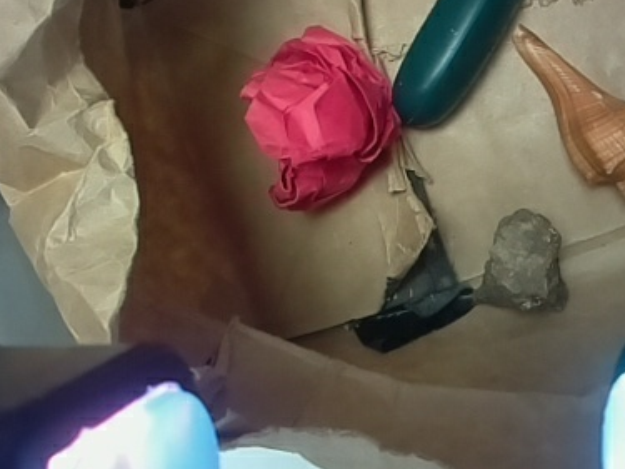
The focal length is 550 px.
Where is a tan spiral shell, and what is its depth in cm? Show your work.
Pixel: (619, 142)
Edges: (575, 163), (616, 99)
Apparent size = √((616 − 575)² + (163 − 99)²) = 76 px
Real size ≈ 2.6 cm
Depth = focal length × real size / apparent size = 550 × 2.6 / 76 = 18.8 cm
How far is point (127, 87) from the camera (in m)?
0.212
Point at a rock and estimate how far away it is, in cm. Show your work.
Pixel: (522, 272)
Edges: (518, 308), (534, 212)
Apparent size = √((534 − 518)² + (308 − 212)²) = 97 px
Real size ≈ 3.3 cm
Depth = focal length × real size / apparent size = 550 × 3.3 / 97 = 18.7 cm
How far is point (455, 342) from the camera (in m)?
0.207
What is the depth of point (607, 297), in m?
0.198
